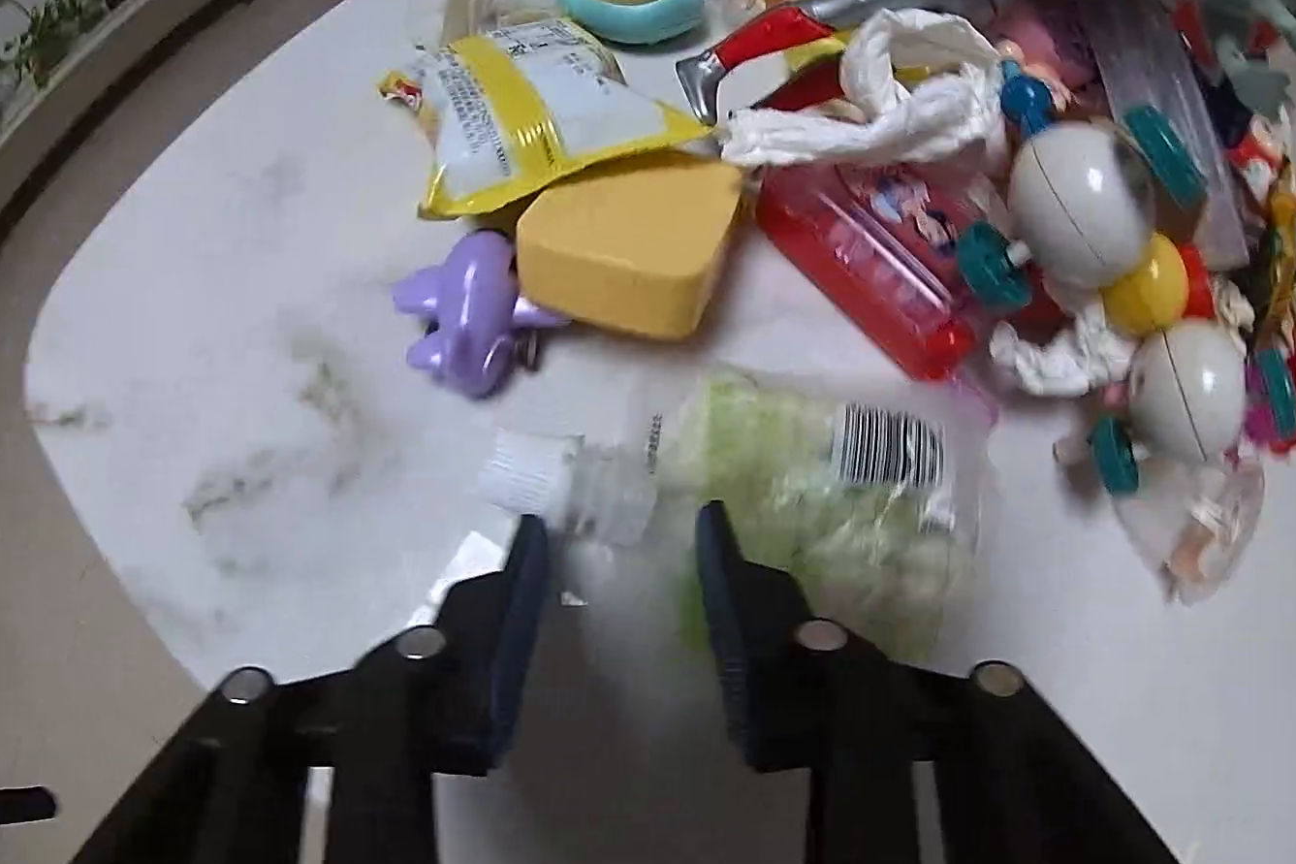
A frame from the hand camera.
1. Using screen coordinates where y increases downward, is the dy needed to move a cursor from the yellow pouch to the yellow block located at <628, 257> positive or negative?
Positive
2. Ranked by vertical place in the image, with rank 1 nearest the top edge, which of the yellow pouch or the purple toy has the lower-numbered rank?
The yellow pouch
